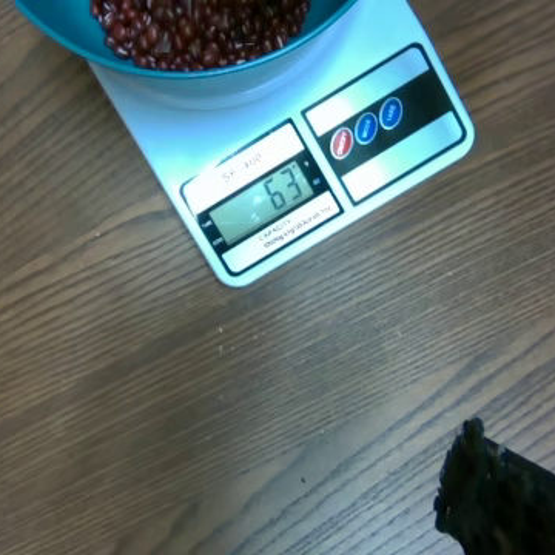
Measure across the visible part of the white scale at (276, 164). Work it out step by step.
Real size ~ 15.1 cm
Edges: (160, 181), (420, 26)
Apparent size = sqrt((420 - 160)**2 + (181 - 26)**2) = 303 px
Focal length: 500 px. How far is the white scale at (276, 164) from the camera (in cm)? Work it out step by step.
Distance = focal length * real size / apparent size = 500 * 15.1 / 303 = 24.9 cm
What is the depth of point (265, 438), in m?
0.281
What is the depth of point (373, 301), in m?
0.275
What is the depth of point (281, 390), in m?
0.280
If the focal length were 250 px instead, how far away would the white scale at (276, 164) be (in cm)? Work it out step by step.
Distance = focal length * real size / apparent size = 250 * 15.1 / 303 = 12.5 cm
